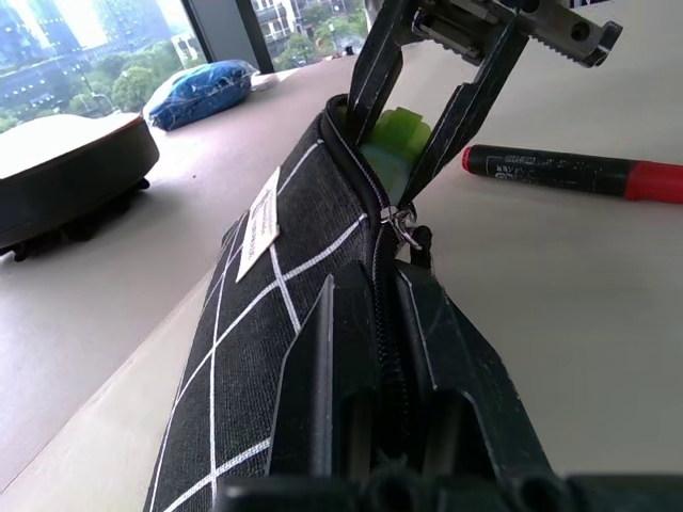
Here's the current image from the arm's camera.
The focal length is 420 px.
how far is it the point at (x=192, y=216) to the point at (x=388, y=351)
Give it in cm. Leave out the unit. 29.7
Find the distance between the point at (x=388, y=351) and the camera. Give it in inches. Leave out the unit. 2.9
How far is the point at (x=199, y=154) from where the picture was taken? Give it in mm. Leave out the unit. 474
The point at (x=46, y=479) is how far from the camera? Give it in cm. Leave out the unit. 16.7
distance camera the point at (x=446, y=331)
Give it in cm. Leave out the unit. 7.0
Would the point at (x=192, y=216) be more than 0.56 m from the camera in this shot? no
